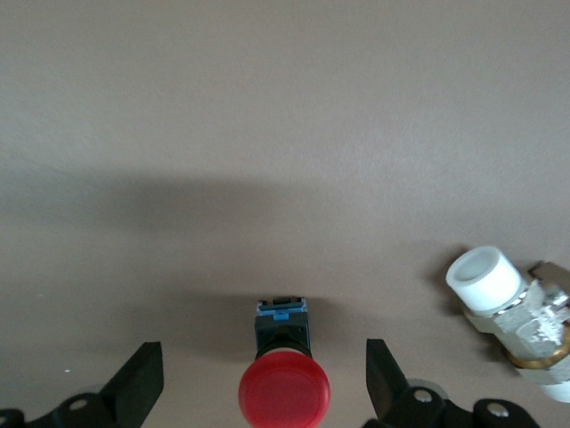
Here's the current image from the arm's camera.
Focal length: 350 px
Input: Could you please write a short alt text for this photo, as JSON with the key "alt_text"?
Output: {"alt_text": "A red push button with a black and blue base between two black gripper fingers, with a metal and white fitting to the right on a plain greyish surface"}
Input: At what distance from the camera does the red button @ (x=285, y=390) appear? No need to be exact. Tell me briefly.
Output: The camera is 15 centimetres from the red button @ (x=285, y=390).
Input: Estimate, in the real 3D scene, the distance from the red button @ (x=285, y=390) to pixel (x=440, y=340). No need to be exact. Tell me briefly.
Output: Best guess: 13 centimetres.
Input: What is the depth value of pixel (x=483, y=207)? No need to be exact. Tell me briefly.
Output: Roughly 22 centimetres from the viewpoint.
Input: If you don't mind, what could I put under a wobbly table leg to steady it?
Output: A folded piece of cardboard
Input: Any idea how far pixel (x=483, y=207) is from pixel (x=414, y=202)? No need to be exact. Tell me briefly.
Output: Somewhere around 4 centimetres.
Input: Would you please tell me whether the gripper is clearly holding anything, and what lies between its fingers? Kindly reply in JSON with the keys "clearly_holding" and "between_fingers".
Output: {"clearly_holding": false, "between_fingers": "a red push button with a black and blue base"}
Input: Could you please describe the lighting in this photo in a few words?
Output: Rather dim, with soft shadows
